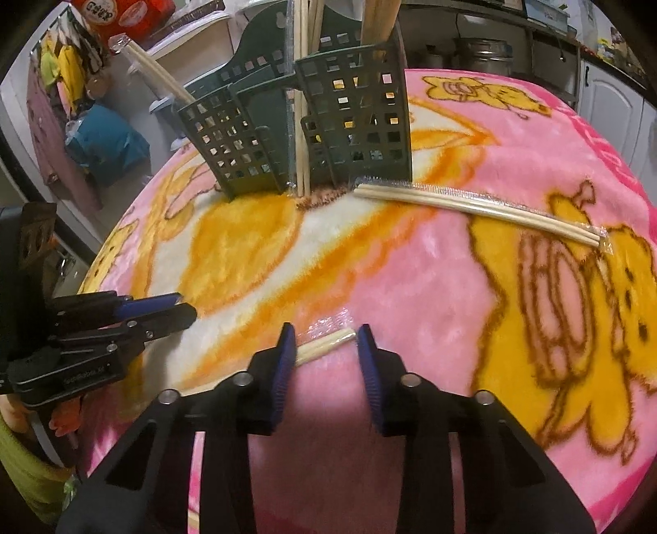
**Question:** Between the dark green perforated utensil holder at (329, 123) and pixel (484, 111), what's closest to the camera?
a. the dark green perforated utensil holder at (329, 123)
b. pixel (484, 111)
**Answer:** a

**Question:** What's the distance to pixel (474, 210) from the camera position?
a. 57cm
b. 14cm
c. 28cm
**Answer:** b

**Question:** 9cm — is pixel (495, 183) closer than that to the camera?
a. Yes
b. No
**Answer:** b

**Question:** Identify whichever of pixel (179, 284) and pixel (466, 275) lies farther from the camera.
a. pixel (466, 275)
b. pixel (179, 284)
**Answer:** b

